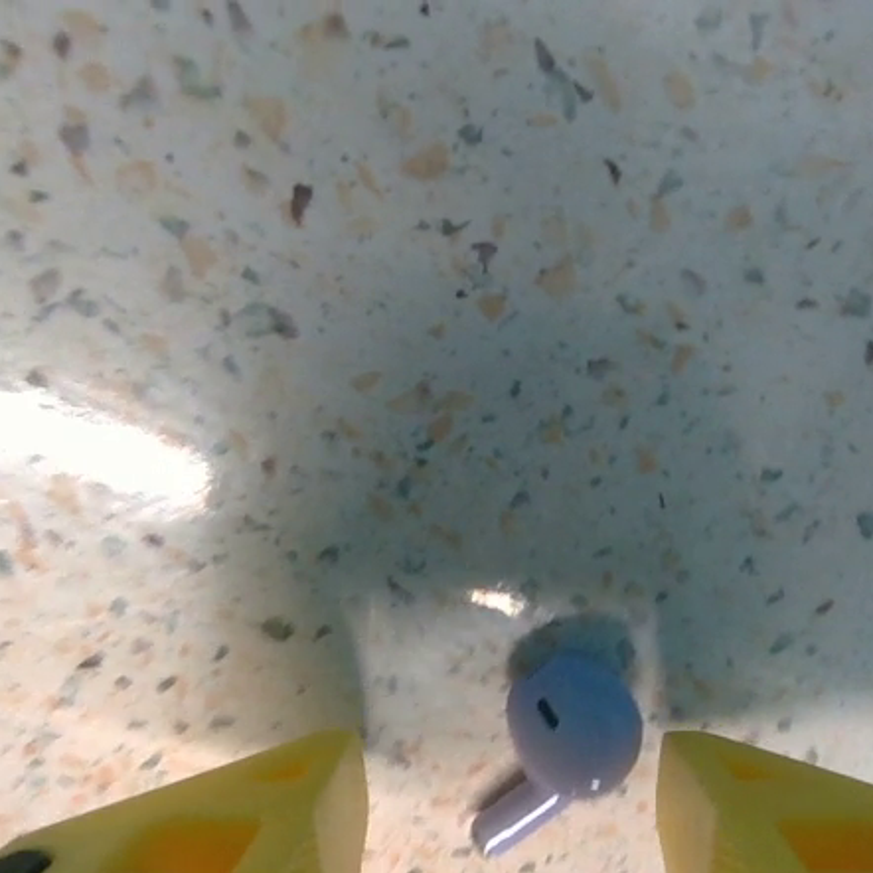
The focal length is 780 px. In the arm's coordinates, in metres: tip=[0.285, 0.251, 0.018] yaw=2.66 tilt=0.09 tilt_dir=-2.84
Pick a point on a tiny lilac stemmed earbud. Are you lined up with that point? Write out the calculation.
Tiny lilac stemmed earbud: at (567, 727)
Spot straight below the gripper: (512, 769)
Offset right in the image ≈ 0.007 m
Offset up in the image ≈ 0.008 m
Image right, in the arm's axes = (cos(yaw), sin(yaw)) = (cos(2.66), sin(2.66)) = (-0.886, 0.463)
Image up, in the arm's axes = (-sin(yaw), cos(yaw)) = (-0.463, -0.886)
Move = offset right * image right + offset up * image up = 0.007 * (-0.886, 0.463) + 0.008 * (-0.463, -0.886) = (-0.010, -0.004) m
Target = tip + move = (0.285, 0.251) + (-0.010, -0.004) = (0.275, 0.247) m
Length of the move = sqrt((-0.010)^2 + (-0.004)^2) = 0.011 m
Lined up (within 0.02 m)? 0.011 < 0.02, so yes
